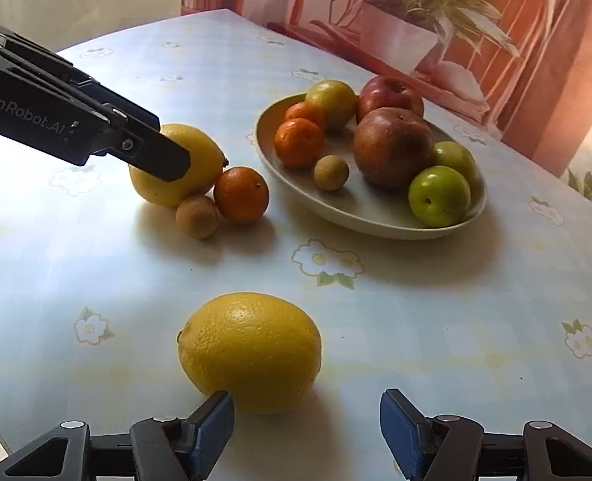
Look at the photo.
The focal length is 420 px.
Question: Checking: how far is the spot at pixel (307, 77) from my camera right now?
Answer: 0.479 m.

Question: Let me know the depth of the spot at pixel (310, 181).
Answer: 0.320 m.

Question: How far away does the spot at pixel (456, 129) sit from the point where this was shot?
Answer: 0.462 m.

Question: If you stretched a string from the spot at pixel (527, 100) straight to the spot at pixel (310, 181), how long would it be?
Answer: 0.415 m.

Question: By how much does the camera's distance to the spot at pixel (323, 64) exceed its distance to the spot at pixel (153, 195)?
Answer: 0.268 m.

Question: camera to the spot at pixel (67, 79) distance pls
Answer: 0.178 m.

Question: Tell me the distance between the spot at pixel (153, 195) and the spot at pixel (456, 129).
Answer: 0.359 m.

Question: How far does the spot at pixel (527, 100) lie from the point of view of this shot?
Answer: 0.524 m.

